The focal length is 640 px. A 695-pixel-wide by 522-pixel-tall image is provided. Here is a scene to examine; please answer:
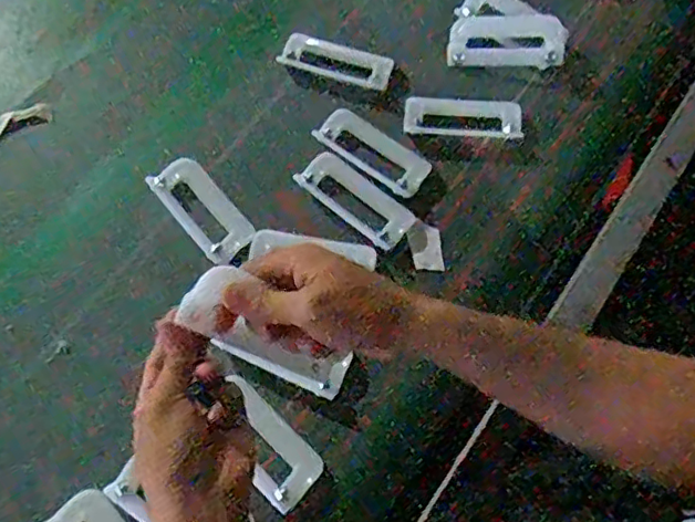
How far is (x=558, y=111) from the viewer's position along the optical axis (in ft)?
2.189

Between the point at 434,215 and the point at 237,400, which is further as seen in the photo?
the point at 434,215

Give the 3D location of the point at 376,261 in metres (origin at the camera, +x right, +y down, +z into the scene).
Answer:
(0.028, 0.001, 0.615)

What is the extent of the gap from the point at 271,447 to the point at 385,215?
24.5cm

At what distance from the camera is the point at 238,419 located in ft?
1.487

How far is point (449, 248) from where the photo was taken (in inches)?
24.81

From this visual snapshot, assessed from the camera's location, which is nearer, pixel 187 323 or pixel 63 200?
pixel 187 323

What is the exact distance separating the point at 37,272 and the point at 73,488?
21.3cm

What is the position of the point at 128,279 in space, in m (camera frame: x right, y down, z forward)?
(-0.216, 0.018, 0.632)

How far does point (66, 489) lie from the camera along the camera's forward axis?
1.817 ft

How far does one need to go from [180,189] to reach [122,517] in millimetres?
307

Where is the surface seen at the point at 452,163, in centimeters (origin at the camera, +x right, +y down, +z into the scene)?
(10.7, -10.0, 65.0)

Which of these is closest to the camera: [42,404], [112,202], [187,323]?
[187,323]

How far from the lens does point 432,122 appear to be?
0.673 m

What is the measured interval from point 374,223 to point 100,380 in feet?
0.992

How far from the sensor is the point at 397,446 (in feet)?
1.775

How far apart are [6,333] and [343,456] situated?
1.135ft

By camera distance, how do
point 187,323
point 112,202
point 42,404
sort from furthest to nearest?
point 112,202 > point 42,404 > point 187,323

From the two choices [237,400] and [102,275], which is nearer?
[237,400]

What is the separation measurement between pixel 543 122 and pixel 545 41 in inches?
3.51

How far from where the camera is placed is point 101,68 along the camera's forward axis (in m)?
0.707

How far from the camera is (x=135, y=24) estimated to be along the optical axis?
0.726 meters

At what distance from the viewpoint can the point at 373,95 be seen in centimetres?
68.0
